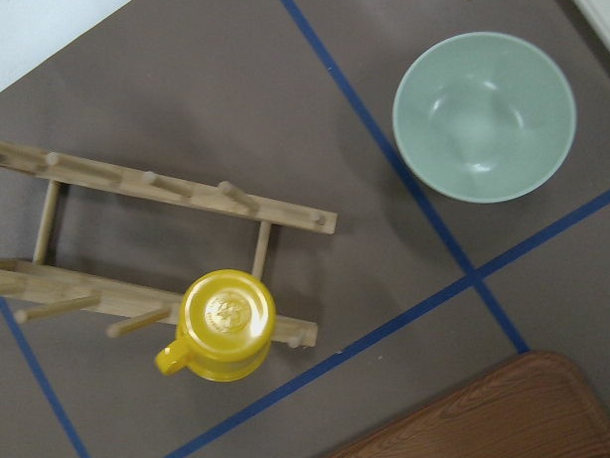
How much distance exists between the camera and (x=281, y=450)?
1.366 feet

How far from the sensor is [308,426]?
1.360ft

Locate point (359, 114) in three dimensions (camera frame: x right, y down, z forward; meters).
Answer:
(0.050, -0.105, 0.423)

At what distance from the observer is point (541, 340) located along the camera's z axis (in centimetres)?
39.4

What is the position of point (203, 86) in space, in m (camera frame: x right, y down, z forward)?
(-0.098, -0.137, 0.444)

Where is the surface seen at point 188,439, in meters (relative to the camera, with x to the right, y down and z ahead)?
(-0.109, 0.196, 0.428)

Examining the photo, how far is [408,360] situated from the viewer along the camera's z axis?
0.407 m

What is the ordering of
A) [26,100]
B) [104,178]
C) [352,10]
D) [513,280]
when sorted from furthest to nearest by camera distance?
[26,100]
[352,10]
[513,280]
[104,178]

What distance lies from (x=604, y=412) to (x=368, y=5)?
405mm

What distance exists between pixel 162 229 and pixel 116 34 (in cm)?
20.2

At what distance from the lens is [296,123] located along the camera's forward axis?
43.0 cm

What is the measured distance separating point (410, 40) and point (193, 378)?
37.1cm

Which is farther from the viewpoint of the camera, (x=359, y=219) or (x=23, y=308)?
(x=23, y=308)

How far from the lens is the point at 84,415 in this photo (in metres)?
0.441

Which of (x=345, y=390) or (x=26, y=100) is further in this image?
(x=26, y=100)

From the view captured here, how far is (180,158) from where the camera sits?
0.443m

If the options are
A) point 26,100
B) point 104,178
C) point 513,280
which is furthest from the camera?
point 26,100

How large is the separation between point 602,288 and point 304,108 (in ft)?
0.992

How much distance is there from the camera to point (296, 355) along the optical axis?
1.375ft

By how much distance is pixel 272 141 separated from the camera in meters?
0.432

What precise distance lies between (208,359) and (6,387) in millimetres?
277

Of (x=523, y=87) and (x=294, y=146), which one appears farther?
(x=294, y=146)

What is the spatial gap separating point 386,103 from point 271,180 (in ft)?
0.414
